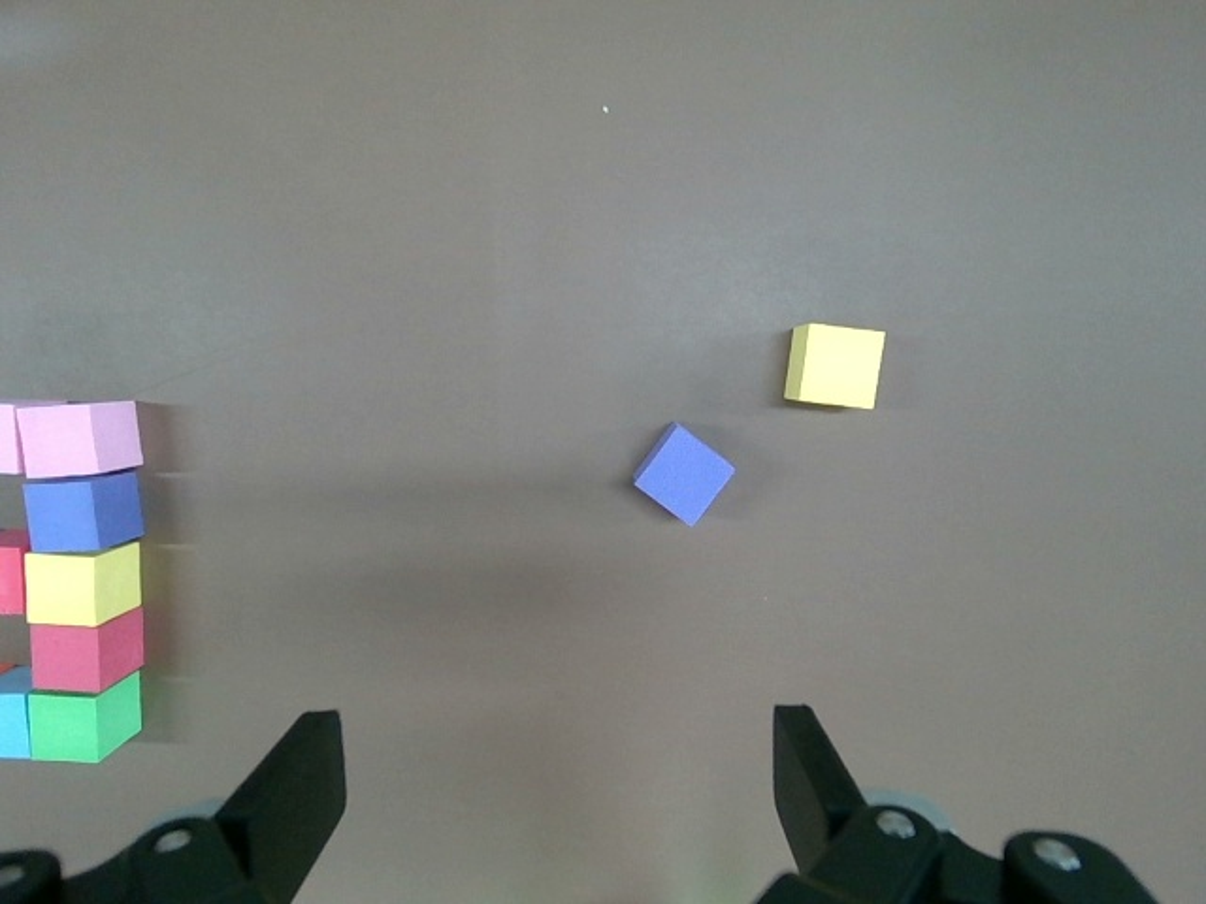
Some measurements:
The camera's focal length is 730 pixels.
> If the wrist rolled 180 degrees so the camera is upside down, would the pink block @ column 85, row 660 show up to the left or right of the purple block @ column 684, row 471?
right
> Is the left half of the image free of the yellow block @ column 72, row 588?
no
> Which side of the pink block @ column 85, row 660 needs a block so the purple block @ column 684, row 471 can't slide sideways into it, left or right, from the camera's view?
right
